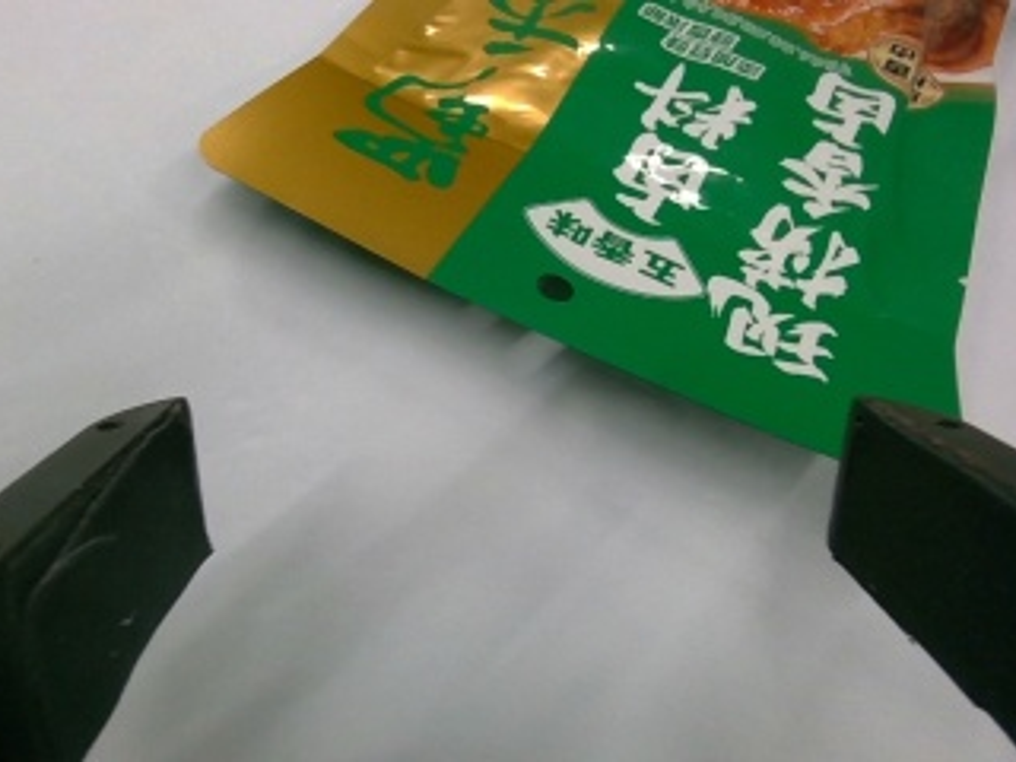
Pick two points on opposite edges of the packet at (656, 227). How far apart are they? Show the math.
Real span: about 15.4 cm
Edge pixels: (328, 227), (973, 227)
Span in the image = 973 - 328 = 645 px
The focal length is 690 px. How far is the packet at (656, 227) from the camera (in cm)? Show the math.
Distance from the camera = focal length * real span / span in the image = 690 * 15.4 / 645 = 16.5 cm
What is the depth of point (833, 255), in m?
0.157
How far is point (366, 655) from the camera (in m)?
0.122
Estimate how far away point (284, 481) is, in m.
0.134
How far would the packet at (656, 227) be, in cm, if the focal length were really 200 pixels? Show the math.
Distance from the camera = focal length * real span / span in the image = 200 * 15.4 / 645 = 4.8 cm
